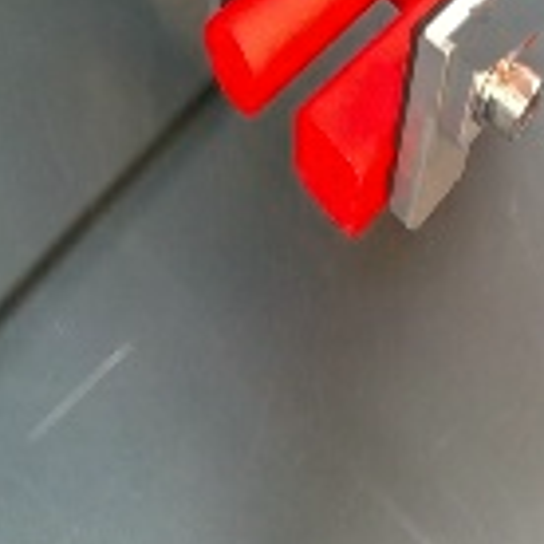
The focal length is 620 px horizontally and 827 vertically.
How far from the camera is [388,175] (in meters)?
0.136

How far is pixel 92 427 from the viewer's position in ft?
0.511

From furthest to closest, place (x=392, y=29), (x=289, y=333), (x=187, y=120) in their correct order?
(x=187, y=120)
(x=289, y=333)
(x=392, y=29)

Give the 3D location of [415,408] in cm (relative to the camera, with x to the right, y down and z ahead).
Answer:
(3.6, 2.5, 15.6)

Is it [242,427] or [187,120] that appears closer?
[242,427]

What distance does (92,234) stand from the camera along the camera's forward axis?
17.7 centimetres

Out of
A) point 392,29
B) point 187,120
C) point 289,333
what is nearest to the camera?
point 392,29

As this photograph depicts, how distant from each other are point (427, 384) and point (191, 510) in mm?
63

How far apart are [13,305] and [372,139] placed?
3.97 inches

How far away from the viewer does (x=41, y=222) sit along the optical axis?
0.164m

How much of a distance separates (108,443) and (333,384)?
2.23 inches

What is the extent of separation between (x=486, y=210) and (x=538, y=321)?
0.028 meters

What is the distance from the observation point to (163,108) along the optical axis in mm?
181

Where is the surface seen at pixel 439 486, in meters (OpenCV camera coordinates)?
(0.040, 0.038, 0.149)

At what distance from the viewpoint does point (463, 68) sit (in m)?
0.106

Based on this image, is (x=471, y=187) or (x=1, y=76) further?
(x=471, y=187)

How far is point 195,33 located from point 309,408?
9.0 centimetres

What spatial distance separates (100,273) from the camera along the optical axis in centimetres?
17.2

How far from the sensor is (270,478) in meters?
0.150

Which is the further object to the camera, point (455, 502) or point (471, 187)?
point (471, 187)

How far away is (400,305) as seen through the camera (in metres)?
0.167

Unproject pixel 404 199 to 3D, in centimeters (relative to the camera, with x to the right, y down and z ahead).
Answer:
(2.9, -1.2, 13.3)

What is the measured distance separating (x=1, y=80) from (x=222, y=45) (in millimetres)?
57
